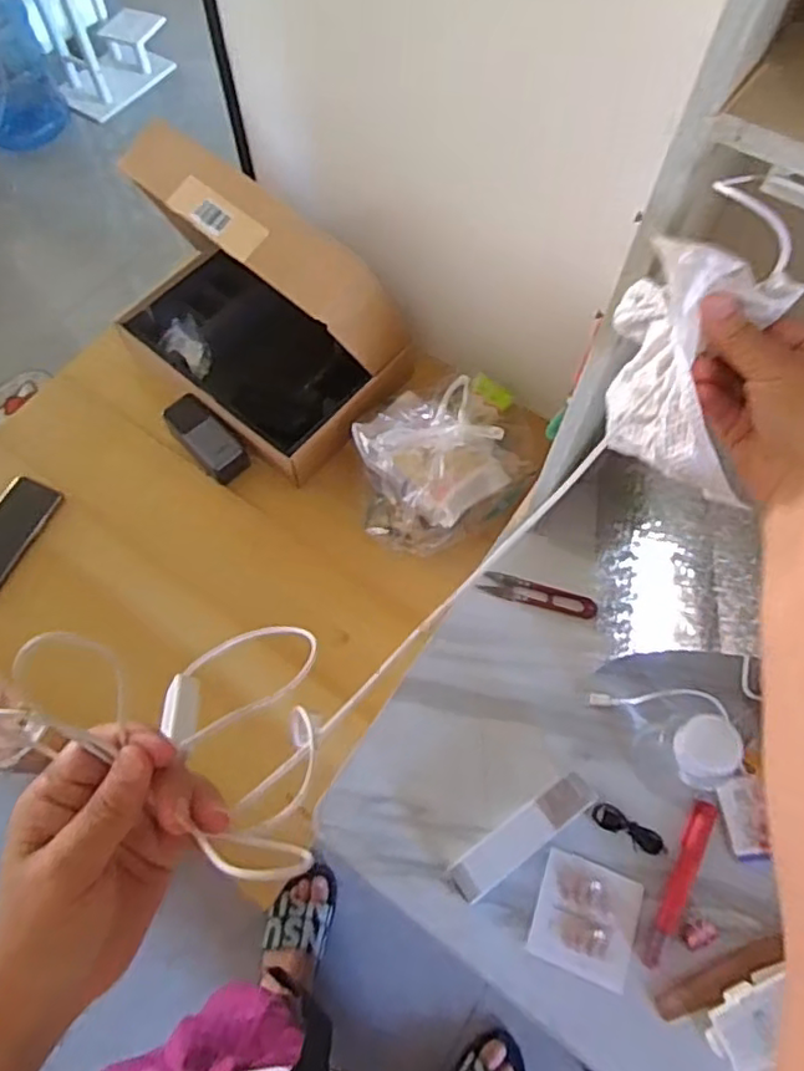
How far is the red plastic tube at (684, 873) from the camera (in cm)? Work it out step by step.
Edges: (709, 801), (650, 968)
Real size ≈ 14.5 cm
Size in pixels = √((709 − 650)² + (968 − 801)²) = 177 px
Focal length ≈ 730 px
Distance = focal length × real size ÷ size in pixels = 730 × 14.5 ÷ 177 = 59.8 cm
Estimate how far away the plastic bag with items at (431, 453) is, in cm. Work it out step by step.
Edges: (367, 531), (512, 449)
Real size ≈ 20.9 cm
Size in pixels = √((512 − 367)² + (531 − 449)²) = 167 px
Distance = focal length × real size ÷ size in pixels = 730 × 20.9 ÷ 167 = 91.4 cm
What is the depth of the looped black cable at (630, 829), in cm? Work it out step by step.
Edges: (592, 807), (663, 852)
Real size ≈ 7.1 cm
Size in pixels = √((663 − 592)² + (852 − 807)²) = 84 px
Distance = focal length × real size ÷ size in pixels = 730 × 7.1 ÷ 84 = 61.7 cm
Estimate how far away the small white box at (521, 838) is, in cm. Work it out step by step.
Edges: (456, 890), (585, 783)
Real size ≈ 14.0 cm
Size in pixels = √((585 − 456)² + (890 − 783)²) = 168 px
Distance = focal length × real size ÷ size in pixels = 730 × 14.0 ÷ 168 = 60.8 cm
